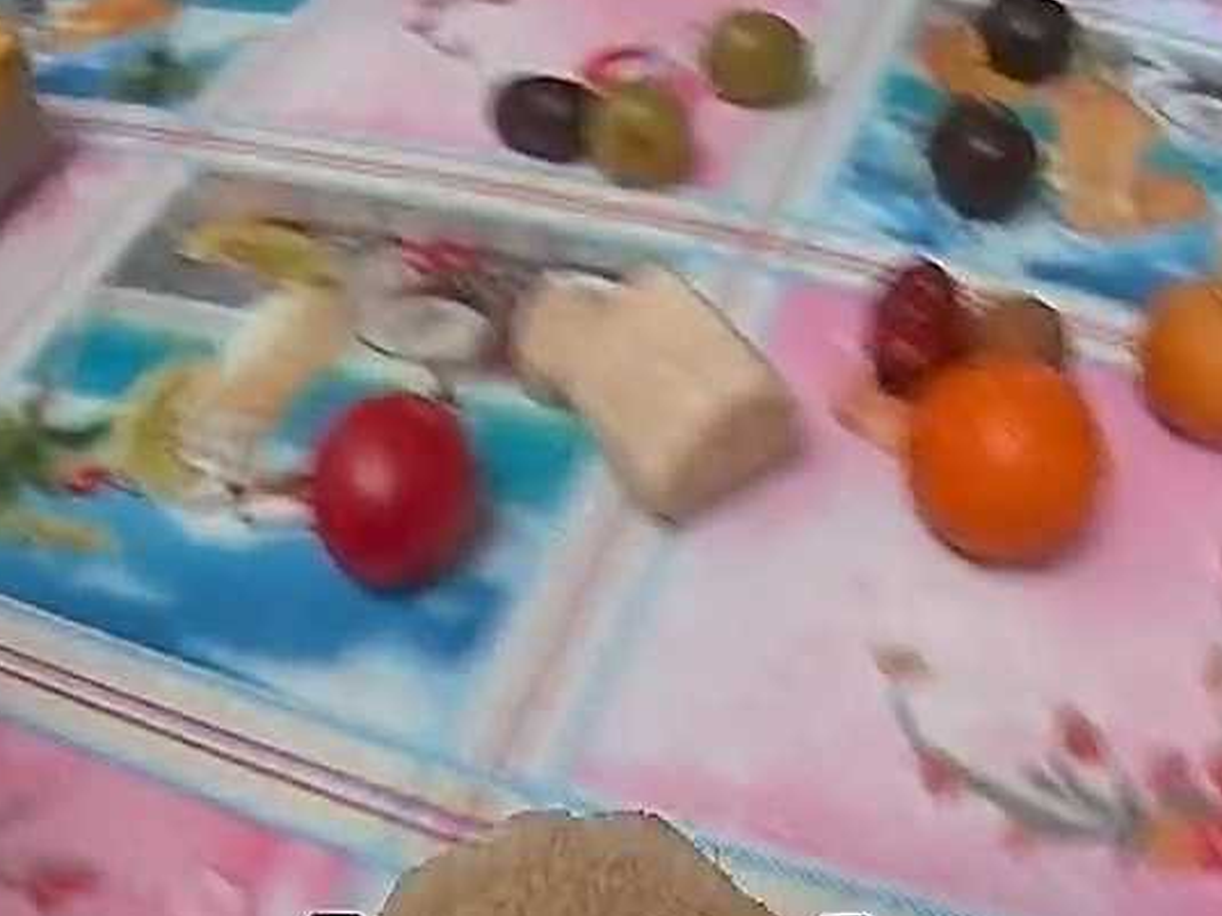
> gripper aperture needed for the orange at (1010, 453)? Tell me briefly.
About 3.3 centimeters, judging by the image.
